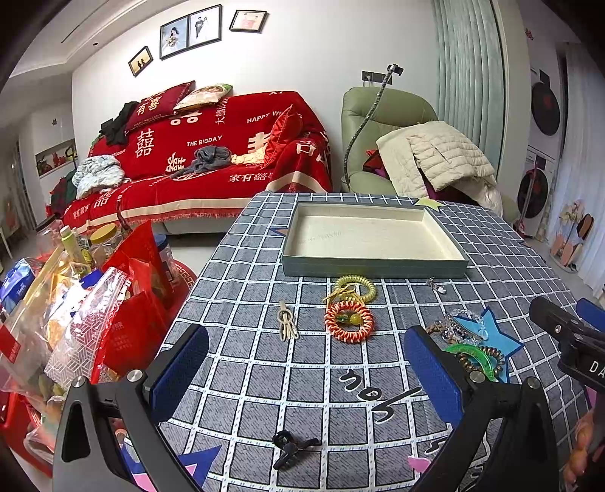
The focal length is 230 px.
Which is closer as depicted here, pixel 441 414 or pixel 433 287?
pixel 441 414

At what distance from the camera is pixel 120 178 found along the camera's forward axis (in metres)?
1.432

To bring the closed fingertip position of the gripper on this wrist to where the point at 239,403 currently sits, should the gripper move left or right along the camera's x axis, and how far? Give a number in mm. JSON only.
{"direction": "left", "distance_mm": 61}

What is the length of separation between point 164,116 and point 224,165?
0.881m

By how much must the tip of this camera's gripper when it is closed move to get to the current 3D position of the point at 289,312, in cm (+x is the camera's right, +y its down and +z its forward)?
(-1.9, 3.0, 14.5)

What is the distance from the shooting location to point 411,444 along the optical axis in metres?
0.140

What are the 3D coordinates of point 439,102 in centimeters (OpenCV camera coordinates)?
(112.6, -131.8, 139.5)

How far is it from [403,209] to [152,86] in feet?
8.266

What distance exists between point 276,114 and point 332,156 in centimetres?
57.4

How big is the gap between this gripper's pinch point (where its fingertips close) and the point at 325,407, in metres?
0.113

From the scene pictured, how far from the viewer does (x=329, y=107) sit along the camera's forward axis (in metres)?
1.575

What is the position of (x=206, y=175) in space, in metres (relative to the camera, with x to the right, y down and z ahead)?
(-0.569, -0.480, 1.196)

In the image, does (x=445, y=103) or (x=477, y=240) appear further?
(x=445, y=103)

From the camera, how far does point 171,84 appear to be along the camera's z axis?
145.4 centimetres

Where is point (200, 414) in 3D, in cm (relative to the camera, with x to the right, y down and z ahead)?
(-9.8, 14.5, 16.7)

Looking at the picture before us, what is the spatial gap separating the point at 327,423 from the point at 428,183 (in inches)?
34.30

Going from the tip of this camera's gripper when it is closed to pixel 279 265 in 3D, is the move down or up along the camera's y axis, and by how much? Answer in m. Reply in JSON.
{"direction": "up", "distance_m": 0.025}

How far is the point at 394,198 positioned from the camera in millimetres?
595

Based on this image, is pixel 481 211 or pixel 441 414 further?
pixel 481 211

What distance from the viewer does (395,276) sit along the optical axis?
1.062 feet

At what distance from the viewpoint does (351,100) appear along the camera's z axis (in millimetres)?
1179

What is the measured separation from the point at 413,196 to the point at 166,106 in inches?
75.31

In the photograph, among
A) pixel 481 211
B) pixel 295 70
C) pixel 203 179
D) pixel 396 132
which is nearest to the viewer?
pixel 481 211

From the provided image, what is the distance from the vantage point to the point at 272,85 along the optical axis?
1.511m

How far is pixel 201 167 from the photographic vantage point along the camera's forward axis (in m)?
1.258

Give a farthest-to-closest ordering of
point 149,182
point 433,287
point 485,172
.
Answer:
point 149,182, point 485,172, point 433,287

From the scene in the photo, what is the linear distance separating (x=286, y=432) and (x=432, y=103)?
2.282 m
